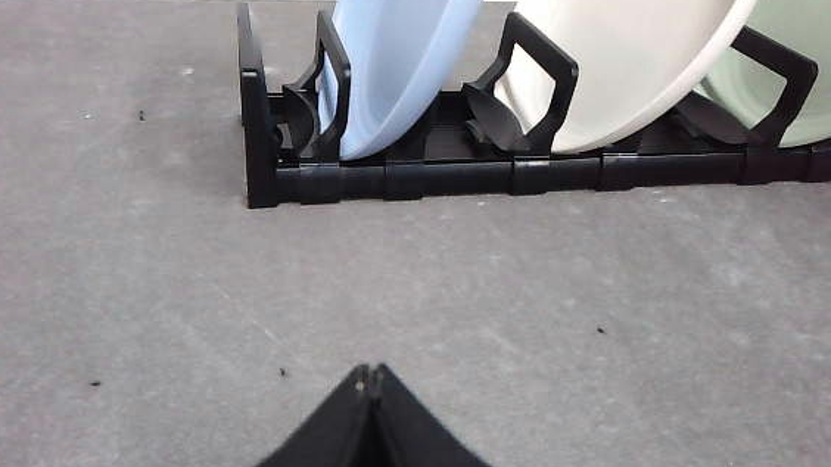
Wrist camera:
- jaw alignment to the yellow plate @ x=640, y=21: Right: 17 centimeters / up: 6 centimeters.
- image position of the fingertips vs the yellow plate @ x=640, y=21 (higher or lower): Lower.
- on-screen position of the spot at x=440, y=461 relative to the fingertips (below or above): Below.
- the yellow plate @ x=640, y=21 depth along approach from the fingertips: 32 centimeters.
